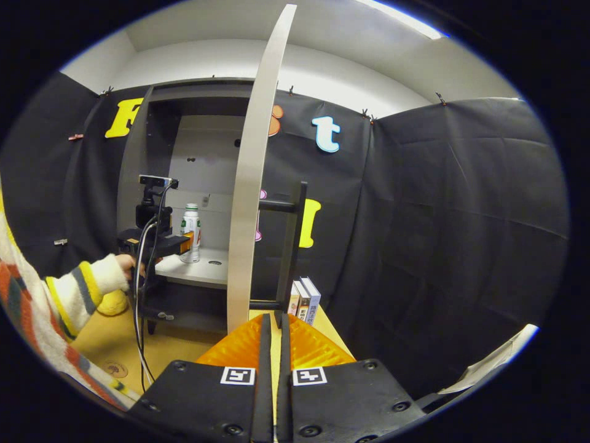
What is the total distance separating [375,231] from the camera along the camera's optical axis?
959 mm

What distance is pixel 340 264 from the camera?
1113 millimetres

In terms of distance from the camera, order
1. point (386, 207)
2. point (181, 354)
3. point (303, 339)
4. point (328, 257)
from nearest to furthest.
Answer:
point (303, 339)
point (181, 354)
point (386, 207)
point (328, 257)

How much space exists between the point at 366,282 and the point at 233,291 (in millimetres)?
1012

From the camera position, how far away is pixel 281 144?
36.45 inches

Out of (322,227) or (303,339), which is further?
(322,227)

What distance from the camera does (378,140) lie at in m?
0.96

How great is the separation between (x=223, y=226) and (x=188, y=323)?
43.1cm

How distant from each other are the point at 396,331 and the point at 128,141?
1.26 meters

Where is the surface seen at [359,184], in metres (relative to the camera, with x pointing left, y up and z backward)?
(-0.361, 0.235, -1.044)

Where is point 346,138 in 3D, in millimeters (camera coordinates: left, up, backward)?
(-300, 529, -994)

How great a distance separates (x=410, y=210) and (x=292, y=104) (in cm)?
85.5

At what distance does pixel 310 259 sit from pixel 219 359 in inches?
40.08

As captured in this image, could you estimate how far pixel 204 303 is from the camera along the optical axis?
24.08 inches

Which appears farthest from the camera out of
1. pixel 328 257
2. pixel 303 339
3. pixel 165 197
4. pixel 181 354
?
pixel 328 257

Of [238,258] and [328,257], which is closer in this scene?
[238,258]

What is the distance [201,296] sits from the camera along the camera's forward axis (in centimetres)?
65.3

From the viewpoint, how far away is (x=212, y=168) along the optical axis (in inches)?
27.14

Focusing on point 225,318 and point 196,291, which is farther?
point 196,291

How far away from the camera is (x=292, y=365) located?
0.209 feet

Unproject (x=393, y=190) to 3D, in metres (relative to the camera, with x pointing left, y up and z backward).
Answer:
(-0.481, 0.172, -0.870)

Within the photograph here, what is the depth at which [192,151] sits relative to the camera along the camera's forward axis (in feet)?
2.16

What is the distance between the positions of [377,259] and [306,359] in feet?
3.14
